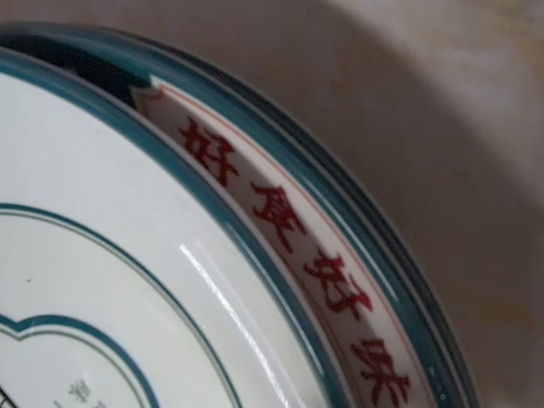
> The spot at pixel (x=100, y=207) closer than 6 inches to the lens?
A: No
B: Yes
B
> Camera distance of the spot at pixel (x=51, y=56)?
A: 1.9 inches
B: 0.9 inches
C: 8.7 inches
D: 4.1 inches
D
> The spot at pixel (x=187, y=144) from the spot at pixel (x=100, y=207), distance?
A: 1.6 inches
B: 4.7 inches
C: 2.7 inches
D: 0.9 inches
D
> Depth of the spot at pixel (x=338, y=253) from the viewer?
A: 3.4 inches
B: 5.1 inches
A
